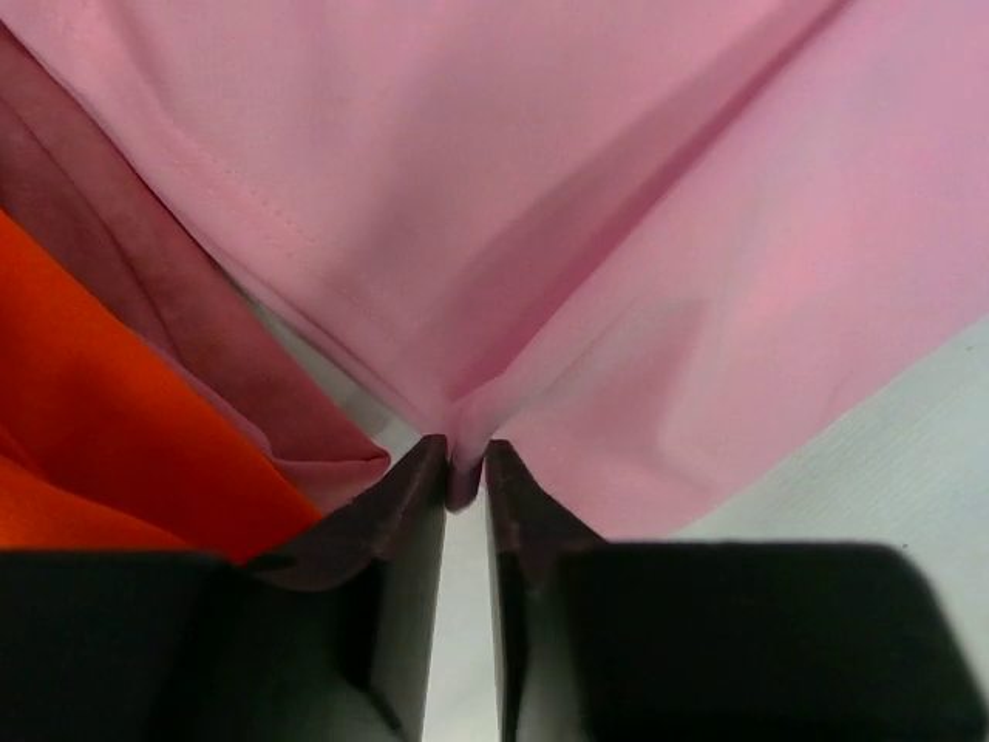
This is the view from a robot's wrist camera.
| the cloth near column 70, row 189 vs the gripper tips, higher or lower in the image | Higher. |
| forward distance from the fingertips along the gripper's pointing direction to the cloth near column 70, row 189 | 4 centimeters. |
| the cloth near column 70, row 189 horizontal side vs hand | Left. |
